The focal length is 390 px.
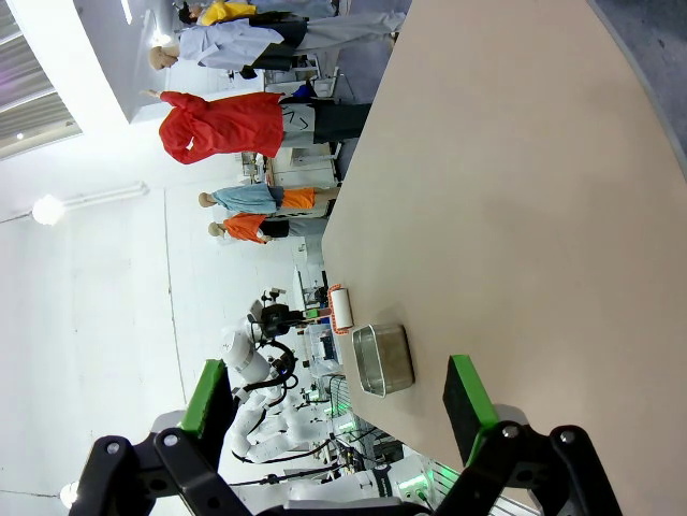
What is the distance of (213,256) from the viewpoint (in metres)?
5.393

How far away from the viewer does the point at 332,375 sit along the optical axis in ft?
8.522

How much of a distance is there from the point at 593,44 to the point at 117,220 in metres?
5.970

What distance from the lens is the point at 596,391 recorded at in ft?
0.773

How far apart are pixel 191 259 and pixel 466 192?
5.406 m

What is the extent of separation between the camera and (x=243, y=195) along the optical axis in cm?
483.5

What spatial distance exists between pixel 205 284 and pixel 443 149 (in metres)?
5.269

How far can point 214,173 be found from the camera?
17.834 feet

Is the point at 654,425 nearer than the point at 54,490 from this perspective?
Yes

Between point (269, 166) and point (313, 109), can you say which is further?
point (269, 166)

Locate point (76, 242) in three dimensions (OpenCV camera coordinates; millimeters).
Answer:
(-3877, -318, 4699)

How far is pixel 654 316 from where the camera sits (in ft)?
0.601

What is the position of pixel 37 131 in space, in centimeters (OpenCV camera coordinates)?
(-415.4, -178.6, 385.5)

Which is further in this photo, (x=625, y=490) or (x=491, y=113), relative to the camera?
(x=491, y=113)

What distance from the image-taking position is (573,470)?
2.95 inches

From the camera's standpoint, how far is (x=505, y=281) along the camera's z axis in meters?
0.346

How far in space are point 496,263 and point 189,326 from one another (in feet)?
17.235
